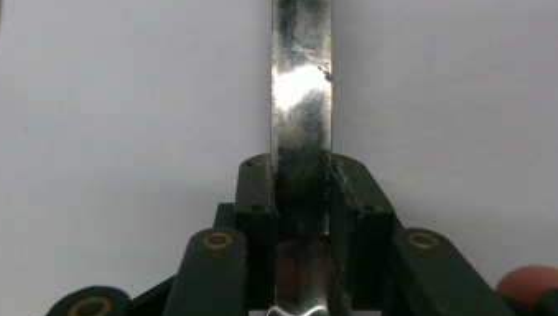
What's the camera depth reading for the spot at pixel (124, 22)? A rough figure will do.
13 cm
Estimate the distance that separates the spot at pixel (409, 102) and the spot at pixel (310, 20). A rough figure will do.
4 cm
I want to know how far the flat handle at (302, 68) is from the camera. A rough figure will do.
9 cm
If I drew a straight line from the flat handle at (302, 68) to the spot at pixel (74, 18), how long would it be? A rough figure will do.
9 cm
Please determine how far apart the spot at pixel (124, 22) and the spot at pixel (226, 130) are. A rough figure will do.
6 cm
